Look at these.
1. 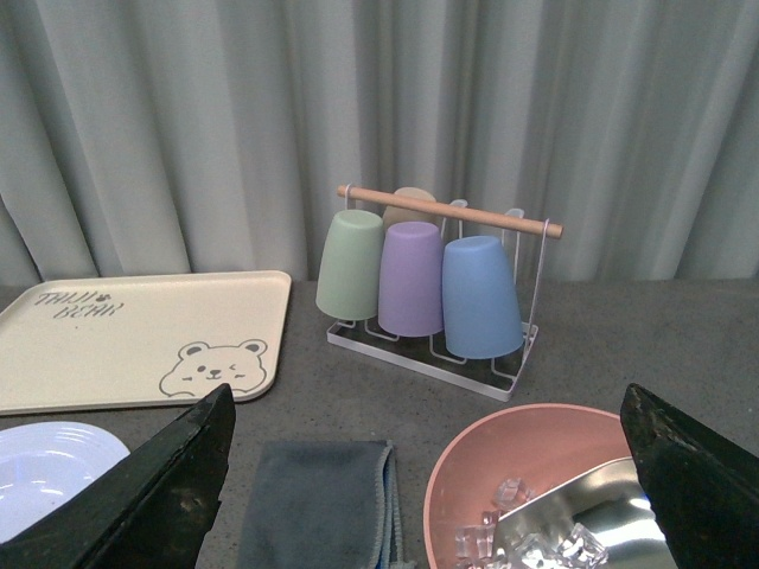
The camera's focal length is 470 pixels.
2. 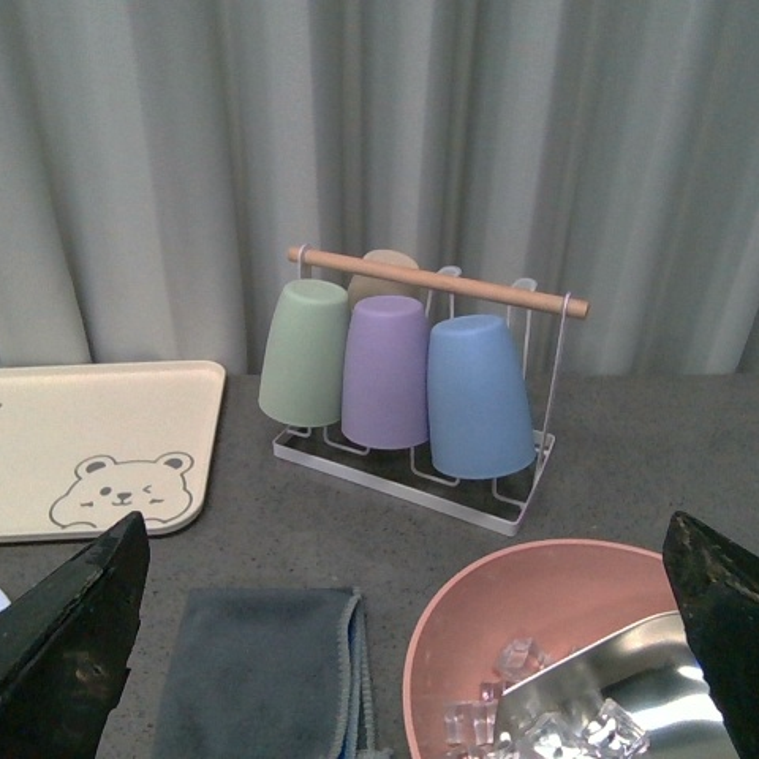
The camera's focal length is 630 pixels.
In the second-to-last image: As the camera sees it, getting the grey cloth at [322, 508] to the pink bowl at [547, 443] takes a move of 175 mm right, 60 mm up and 21 mm back.
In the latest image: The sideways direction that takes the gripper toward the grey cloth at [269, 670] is left.
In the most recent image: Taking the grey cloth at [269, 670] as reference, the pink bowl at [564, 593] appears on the right side in the photo.
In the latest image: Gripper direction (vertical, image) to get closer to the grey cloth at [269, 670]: down.
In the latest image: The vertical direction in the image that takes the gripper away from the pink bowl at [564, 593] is up.
